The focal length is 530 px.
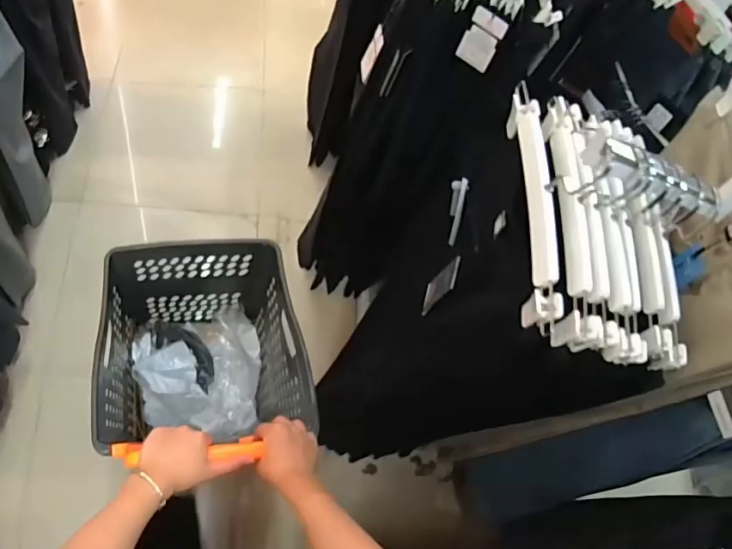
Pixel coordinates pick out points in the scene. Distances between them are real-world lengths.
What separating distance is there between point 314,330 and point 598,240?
1.185 meters

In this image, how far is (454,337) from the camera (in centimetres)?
99.8

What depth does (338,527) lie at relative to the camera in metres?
0.488

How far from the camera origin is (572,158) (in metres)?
0.575

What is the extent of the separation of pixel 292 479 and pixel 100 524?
0.730 feet

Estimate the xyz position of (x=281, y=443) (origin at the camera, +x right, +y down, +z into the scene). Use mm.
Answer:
(-96, 201, 604)

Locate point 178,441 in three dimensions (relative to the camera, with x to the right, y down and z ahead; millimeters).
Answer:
(-212, 193, 562)

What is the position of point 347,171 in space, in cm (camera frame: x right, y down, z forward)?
(-3.8, -25.0, 128.3)

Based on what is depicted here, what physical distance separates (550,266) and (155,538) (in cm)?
80.8

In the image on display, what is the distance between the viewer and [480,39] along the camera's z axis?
795 mm

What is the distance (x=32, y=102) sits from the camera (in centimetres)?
143.7

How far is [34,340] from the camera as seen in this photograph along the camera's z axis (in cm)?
136.4

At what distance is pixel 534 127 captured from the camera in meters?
0.566

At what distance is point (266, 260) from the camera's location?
3.810 ft

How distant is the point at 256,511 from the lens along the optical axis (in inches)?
54.67
